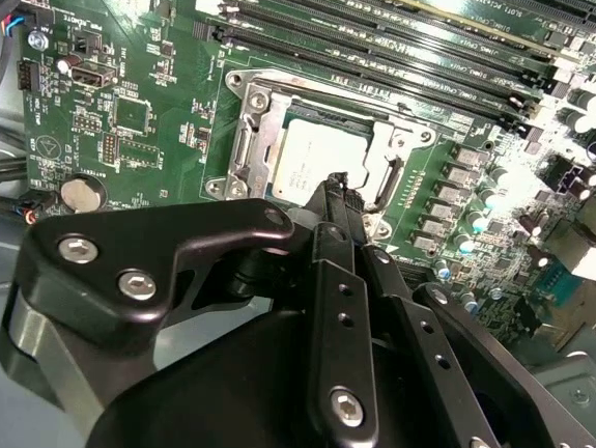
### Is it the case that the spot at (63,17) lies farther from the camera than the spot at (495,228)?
nope

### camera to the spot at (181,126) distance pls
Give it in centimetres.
20.0 centimeters

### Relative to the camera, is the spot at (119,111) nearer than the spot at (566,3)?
nope

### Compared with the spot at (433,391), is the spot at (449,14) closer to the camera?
nope

